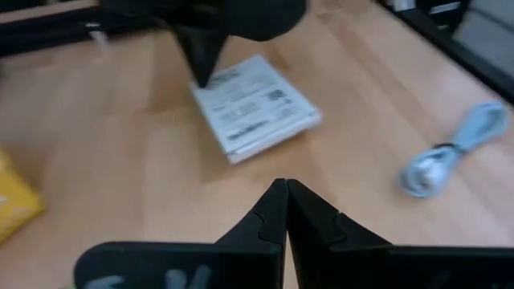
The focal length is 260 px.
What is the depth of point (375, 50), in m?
0.307
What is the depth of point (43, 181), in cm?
22.8
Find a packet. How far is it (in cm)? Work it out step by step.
Location: (253, 104)
Edges: (209, 126), (291, 85)
Size in the image = √((291 - 209)² + (126 - 85)²) = 92 px
Physical size ≈ 8.6 cm
Distance from the camera = focal length · physical size / size in the image = 260 · 8.6 / 92 = 24.3 cm
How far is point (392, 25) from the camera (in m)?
0.339
